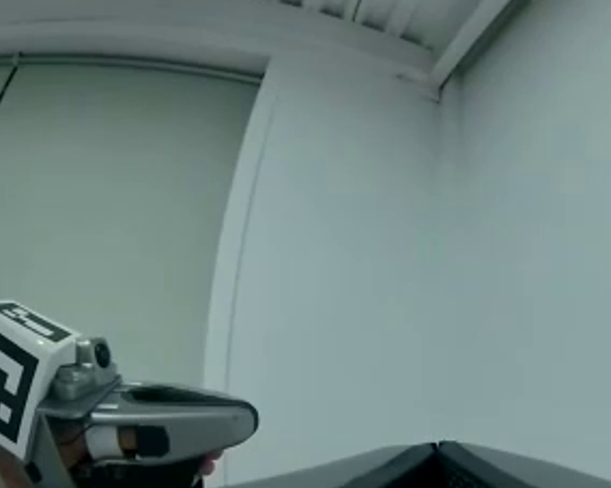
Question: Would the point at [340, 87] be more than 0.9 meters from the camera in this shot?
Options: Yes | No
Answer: Yes

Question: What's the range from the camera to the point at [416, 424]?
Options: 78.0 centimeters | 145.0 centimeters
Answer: 145.0 centimeters

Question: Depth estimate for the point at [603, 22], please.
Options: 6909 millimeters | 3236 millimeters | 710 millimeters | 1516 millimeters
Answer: 710 millimeters

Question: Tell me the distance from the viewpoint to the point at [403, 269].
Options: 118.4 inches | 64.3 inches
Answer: 64.3 inches

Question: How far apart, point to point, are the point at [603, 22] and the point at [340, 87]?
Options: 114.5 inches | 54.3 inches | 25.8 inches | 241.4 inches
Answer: 54.3 inches

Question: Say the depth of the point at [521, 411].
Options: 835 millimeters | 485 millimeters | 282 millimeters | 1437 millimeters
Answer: 835 millimeters

